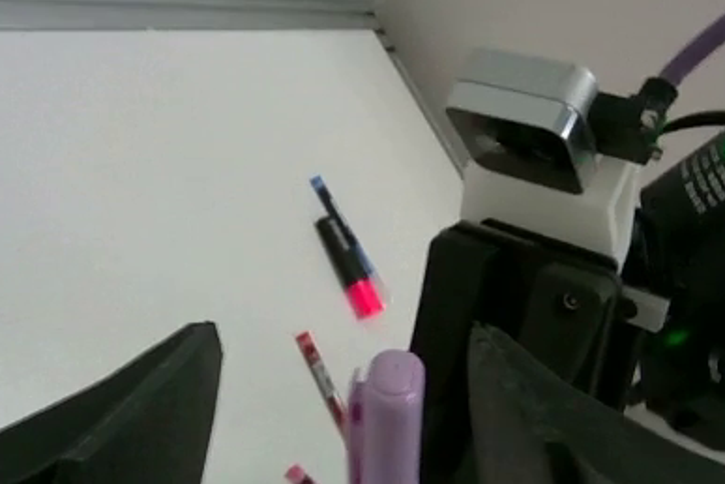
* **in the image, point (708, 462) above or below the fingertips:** below
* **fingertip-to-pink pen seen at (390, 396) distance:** 3 centimeters
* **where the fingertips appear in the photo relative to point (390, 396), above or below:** above
